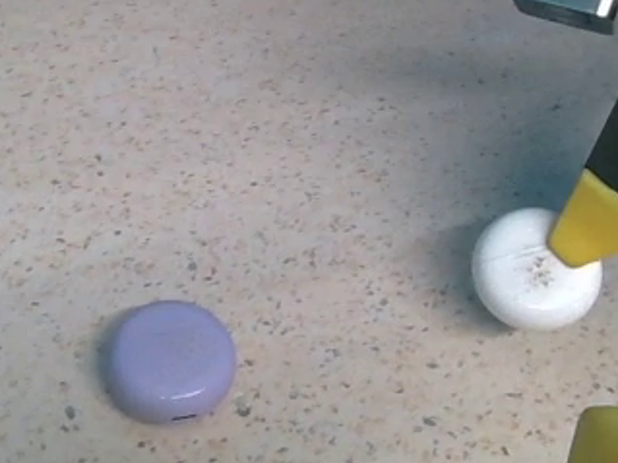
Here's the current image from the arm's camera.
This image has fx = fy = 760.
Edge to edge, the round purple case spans 48 mm.
